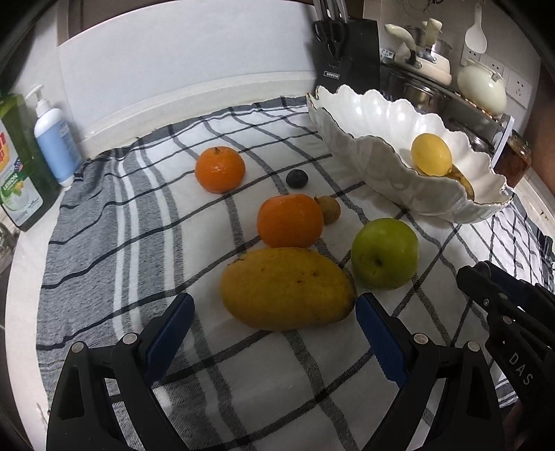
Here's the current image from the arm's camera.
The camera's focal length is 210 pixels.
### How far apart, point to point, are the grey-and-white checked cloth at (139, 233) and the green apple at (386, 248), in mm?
194mm

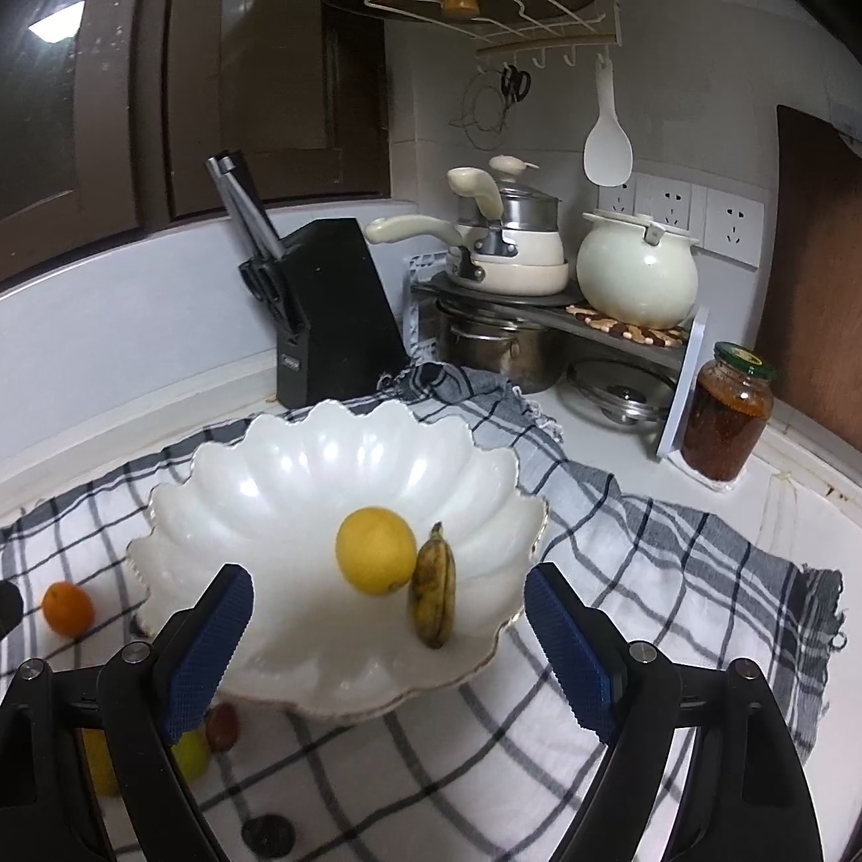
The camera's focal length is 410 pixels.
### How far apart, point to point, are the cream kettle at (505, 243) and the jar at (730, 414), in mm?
331mm

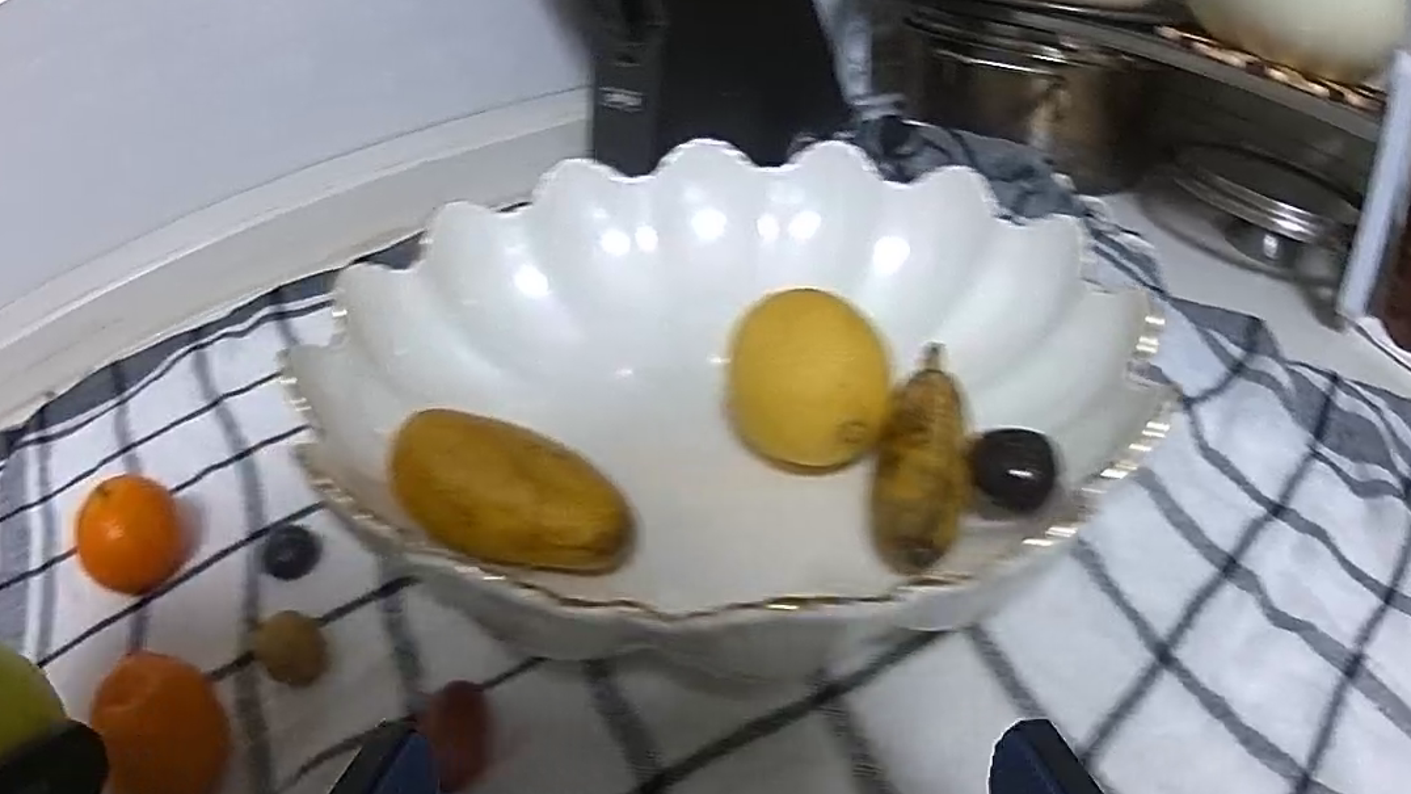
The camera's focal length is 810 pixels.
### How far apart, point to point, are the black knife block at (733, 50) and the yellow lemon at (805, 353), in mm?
287mm

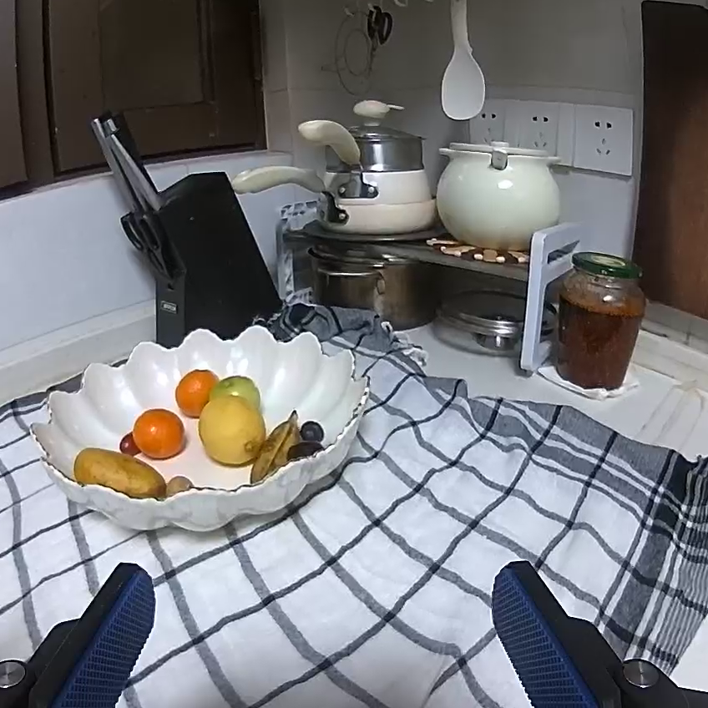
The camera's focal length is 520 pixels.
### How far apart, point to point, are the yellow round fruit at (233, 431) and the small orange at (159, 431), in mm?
72mm

